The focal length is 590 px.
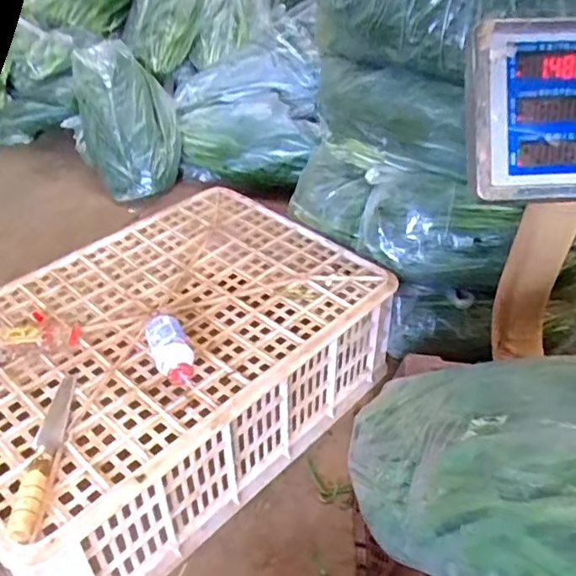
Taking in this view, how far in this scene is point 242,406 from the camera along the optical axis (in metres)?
0.672

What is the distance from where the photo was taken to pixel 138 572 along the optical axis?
2.154ft

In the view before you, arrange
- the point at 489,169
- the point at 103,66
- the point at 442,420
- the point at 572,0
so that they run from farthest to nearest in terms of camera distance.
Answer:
the point at 103,66
the point at 572,0
the point at 489,169
the point at 442,420

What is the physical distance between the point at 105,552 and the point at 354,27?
0.718 m

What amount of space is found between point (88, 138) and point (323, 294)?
2.794ft

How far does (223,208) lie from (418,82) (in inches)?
14.70

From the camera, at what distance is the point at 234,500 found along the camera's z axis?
745mm

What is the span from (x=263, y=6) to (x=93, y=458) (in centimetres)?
134.4

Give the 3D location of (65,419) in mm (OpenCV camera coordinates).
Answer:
(-241, 142, 635)

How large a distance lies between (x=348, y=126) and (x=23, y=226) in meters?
0.834

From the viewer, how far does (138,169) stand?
4.286ft

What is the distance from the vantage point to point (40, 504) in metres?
0.540

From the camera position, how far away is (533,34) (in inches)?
19.43

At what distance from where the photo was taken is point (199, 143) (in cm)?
138.0

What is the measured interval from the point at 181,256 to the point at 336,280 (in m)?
0.234

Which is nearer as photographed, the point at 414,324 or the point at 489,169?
the point at 489,169

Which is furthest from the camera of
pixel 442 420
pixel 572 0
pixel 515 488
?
pixel 572 0

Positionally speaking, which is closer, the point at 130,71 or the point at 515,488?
the point at 515,488

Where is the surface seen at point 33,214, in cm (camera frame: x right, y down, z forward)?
(-58.9, -17.0, 135.8)

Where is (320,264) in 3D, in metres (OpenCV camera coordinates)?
(0.047, -0.034, 0.857)

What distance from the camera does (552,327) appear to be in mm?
868

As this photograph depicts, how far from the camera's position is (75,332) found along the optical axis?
2.417ft

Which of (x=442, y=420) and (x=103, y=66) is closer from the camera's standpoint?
(x=442, y=420)
